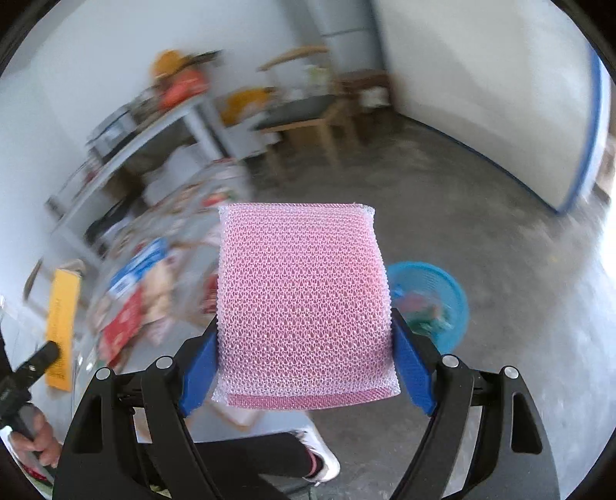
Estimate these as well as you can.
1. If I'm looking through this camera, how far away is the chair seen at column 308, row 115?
94.0 centimetres
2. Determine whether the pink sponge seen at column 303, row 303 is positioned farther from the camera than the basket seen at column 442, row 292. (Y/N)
N
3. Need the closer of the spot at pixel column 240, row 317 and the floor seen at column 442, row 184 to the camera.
the spot at pixel column 240, row 317
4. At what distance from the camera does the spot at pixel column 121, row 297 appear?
44.9 centimetres
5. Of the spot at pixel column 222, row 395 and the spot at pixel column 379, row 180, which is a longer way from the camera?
the spot at pixel column 379, row 180
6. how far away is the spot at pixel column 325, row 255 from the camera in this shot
11.2 centimetres
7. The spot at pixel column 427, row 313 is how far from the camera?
48.7 centimetres
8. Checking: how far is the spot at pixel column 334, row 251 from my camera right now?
11.3 centimetres
